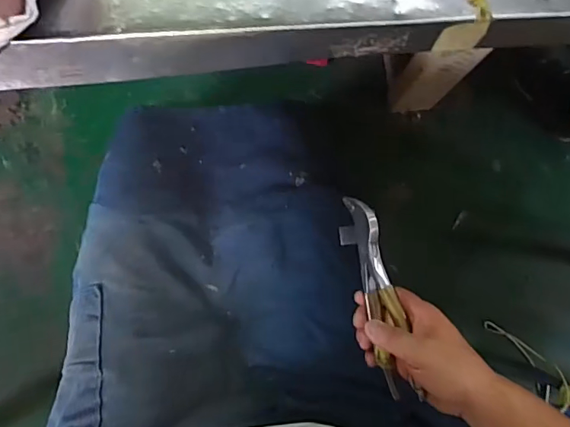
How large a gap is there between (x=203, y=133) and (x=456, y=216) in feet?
2.254

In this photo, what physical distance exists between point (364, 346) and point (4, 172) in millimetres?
952

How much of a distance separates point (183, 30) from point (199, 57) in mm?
30

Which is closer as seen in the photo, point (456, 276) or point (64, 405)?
point (64, 405)

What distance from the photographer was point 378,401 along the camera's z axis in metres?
0.514

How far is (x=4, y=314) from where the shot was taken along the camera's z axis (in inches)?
43.20

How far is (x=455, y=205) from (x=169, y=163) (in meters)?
0.720

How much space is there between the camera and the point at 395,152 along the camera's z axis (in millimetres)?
1124

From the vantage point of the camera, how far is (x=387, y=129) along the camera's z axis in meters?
1.120

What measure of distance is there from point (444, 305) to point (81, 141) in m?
0.863

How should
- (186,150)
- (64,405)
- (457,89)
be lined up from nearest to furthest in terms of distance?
(64,405), (186,150), (457,89)

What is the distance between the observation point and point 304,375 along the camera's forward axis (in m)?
0.542

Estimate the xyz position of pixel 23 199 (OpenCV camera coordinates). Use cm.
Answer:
(-56.0, -3.0, 111.7)

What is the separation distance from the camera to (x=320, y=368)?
0.536 metres

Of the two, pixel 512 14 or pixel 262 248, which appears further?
pixel 262 248

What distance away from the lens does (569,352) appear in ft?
3.699

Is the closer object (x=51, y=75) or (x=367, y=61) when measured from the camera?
(x=51, y=75)

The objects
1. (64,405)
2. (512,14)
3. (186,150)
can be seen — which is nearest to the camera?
(512,14)

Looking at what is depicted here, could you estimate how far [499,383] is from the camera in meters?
0.406

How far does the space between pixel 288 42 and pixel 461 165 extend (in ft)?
2.574

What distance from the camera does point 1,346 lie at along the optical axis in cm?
108.9

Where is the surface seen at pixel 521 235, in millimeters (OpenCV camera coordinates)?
(558, 51, 1134)

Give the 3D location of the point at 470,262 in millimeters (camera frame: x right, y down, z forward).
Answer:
(428, 113, 1115)
